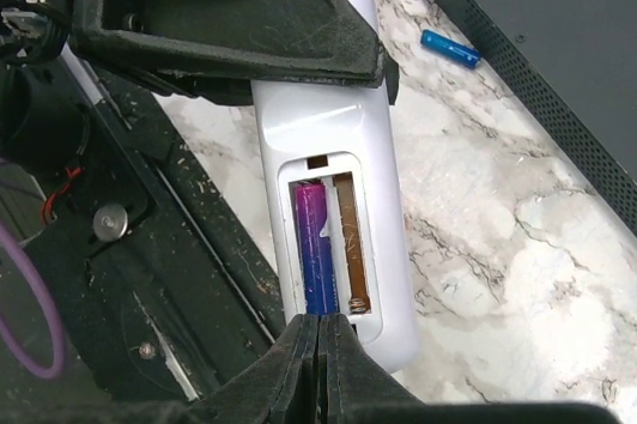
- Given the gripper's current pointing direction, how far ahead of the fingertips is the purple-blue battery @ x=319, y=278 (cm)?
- about 1.2 centimetres
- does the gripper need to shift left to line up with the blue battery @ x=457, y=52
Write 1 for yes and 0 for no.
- 0
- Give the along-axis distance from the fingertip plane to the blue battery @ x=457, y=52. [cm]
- about 22.6 centimetres
